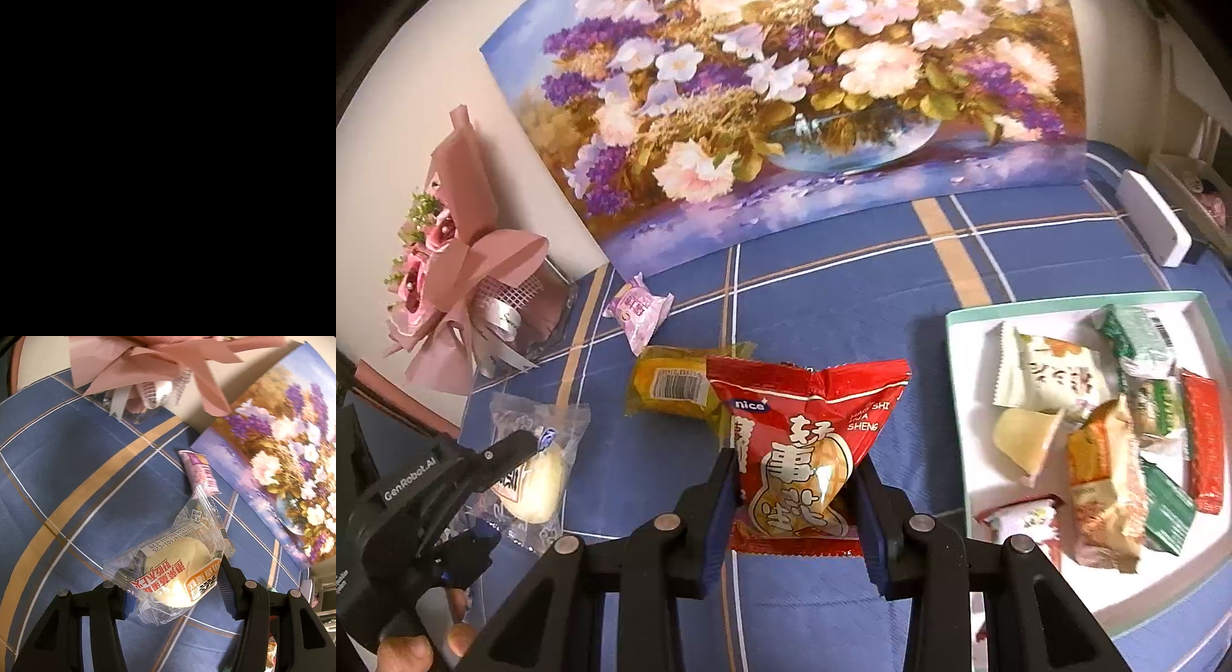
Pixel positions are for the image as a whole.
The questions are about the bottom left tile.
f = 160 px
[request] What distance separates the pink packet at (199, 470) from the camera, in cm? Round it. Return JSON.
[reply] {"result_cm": 28}
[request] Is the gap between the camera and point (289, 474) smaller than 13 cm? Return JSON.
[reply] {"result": false}
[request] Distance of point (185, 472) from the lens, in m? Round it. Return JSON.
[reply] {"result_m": 0.31}
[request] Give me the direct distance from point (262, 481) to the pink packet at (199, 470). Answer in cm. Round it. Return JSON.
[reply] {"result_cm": 16}
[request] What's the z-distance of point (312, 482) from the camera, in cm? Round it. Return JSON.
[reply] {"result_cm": 25}
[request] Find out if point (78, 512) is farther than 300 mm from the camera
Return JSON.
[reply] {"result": false}
